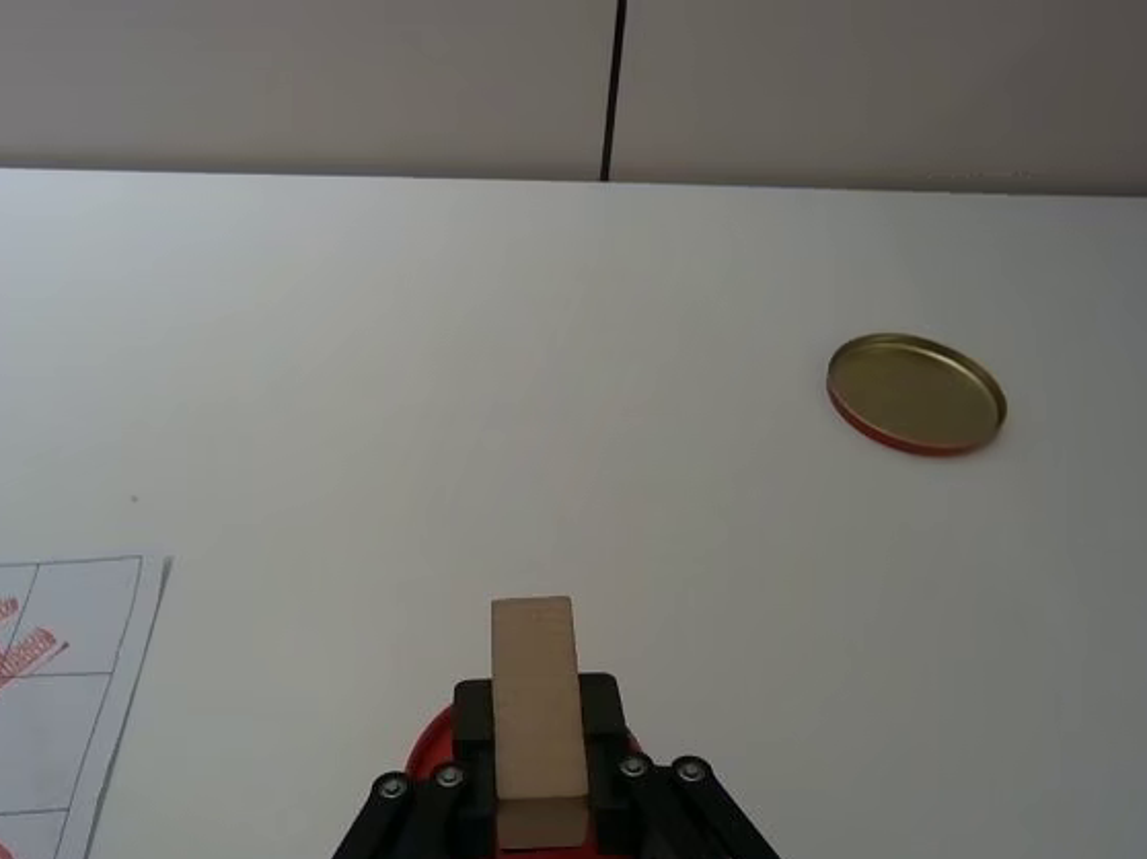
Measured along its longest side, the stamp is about 5.0 centimeters.
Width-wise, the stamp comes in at 1.8 centimeters.
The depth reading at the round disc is 32.2 centimeters.
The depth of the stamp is 16.4 centimeters.
